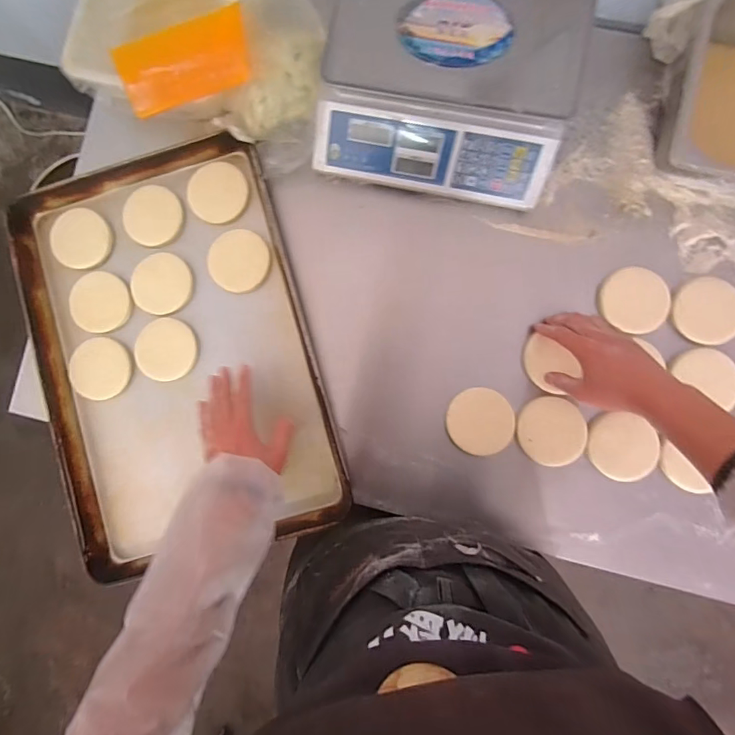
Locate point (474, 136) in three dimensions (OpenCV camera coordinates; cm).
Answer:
(14.3, -31.8, 59.1)

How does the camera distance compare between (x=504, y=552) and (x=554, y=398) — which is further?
(x=554, y=398)

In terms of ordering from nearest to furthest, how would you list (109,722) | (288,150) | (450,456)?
(109,722) → (288,150) → (450,456)

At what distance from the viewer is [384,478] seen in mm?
741

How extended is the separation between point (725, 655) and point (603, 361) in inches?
58.88

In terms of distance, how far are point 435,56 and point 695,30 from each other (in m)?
0.367

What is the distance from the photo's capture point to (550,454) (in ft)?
2.181

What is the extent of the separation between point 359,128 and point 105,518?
71.9 cm

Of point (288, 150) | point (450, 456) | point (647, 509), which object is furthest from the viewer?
point (450, 456)

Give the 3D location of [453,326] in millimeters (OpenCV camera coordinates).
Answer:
(145, -75, 770)

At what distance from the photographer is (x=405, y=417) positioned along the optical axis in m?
0.832

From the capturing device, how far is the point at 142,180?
649 millimetres

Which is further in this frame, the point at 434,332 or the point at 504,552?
the point at 434,332

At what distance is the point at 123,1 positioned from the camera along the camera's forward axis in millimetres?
602

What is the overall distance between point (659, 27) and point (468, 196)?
1.163 feet

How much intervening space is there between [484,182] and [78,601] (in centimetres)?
182.6

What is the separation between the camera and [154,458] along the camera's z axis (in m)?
0.692

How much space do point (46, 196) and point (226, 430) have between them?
49.6 cm

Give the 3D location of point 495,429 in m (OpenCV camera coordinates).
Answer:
(0.182, 0.086, 0.664)

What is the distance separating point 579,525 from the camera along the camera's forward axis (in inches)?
29.00

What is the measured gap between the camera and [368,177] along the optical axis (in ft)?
2.129

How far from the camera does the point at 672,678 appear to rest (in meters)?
1.504

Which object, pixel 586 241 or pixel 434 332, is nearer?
pixel 586 241
